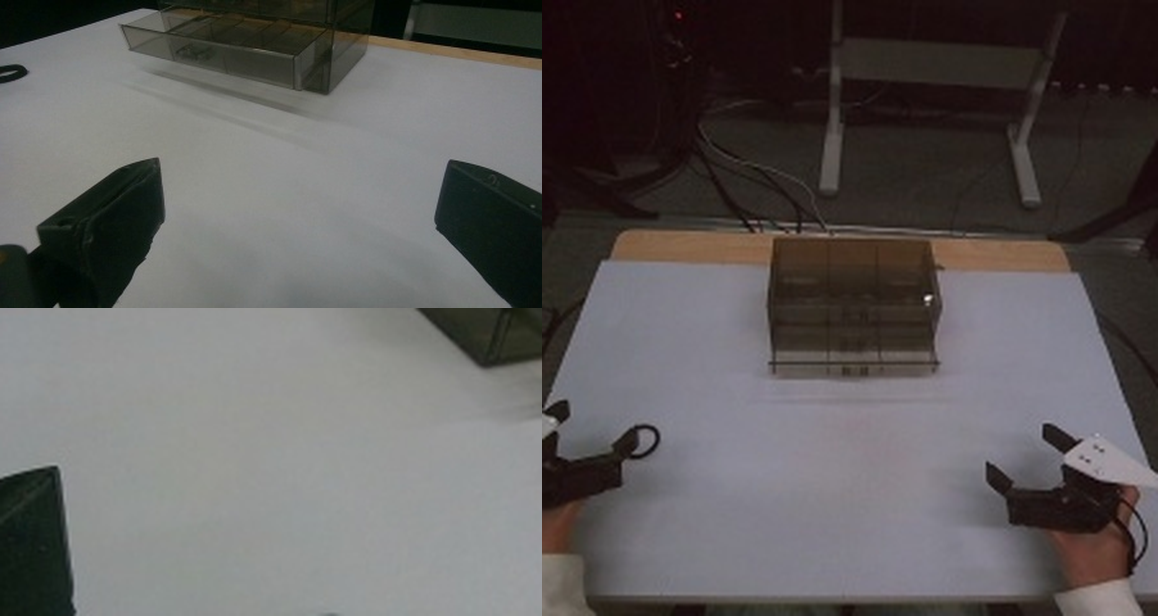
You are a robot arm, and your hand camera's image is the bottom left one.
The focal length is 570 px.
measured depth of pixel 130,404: 29.4 cm.
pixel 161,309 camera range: 36.6 cm.
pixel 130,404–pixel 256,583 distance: 12.8 cm.
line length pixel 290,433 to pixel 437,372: 10.2 cm.
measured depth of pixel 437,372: 32.2 cm.
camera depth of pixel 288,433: 28.0 cm.
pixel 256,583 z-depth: 21.3 cm.
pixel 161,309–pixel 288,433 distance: 14.2 cm.
